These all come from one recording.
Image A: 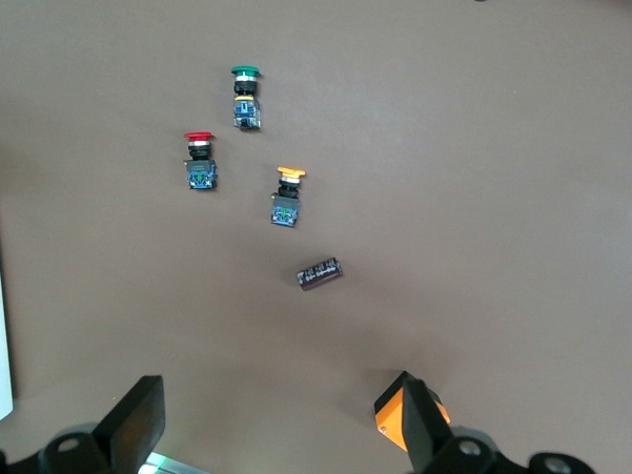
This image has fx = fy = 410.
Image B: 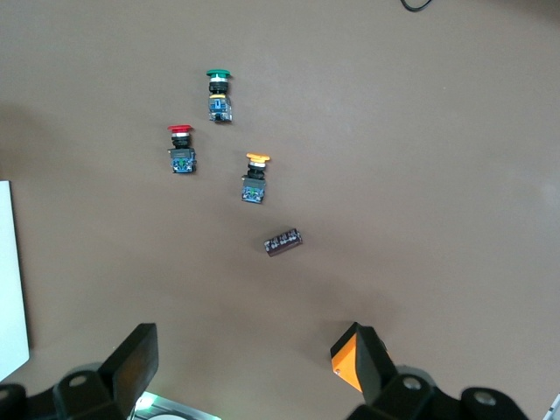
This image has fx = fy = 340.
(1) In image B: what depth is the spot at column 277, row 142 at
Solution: 0.573 metres.
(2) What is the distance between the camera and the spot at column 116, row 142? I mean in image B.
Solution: 0.585 metres.
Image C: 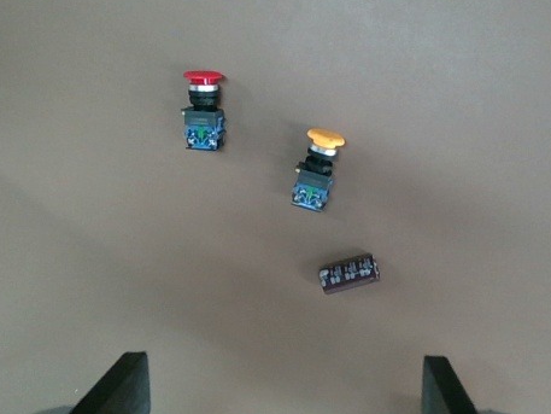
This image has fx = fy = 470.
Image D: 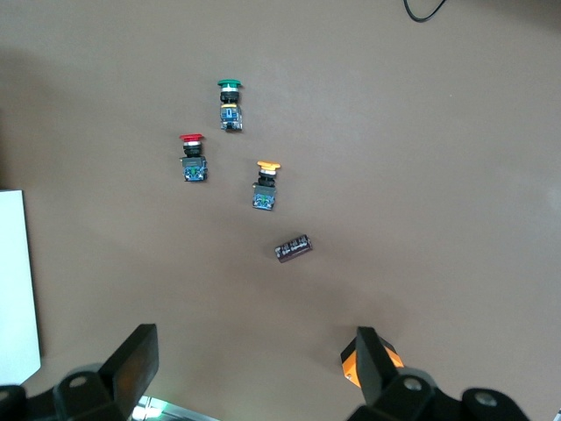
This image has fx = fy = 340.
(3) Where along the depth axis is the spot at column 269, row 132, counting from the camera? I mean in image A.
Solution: 0.576 metres.
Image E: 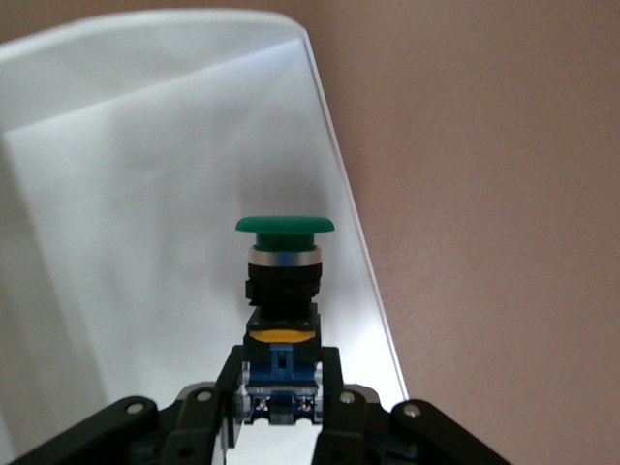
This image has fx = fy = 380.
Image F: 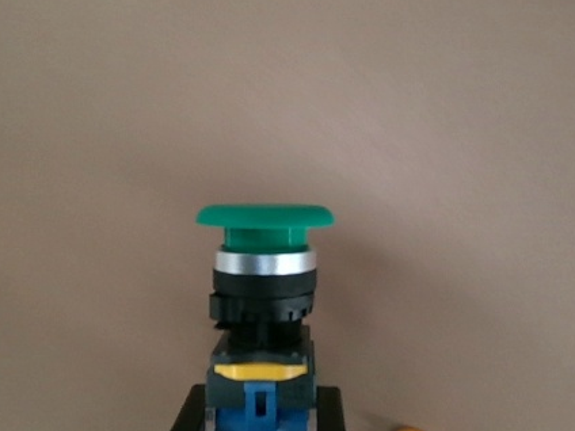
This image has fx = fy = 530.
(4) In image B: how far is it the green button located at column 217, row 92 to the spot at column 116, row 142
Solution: 0.202 metres.
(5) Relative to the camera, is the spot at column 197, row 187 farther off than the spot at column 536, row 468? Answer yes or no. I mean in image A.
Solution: Yes.
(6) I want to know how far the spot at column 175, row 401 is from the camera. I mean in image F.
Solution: 0.422 metres.
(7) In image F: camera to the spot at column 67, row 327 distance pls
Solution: 0.428 metres.
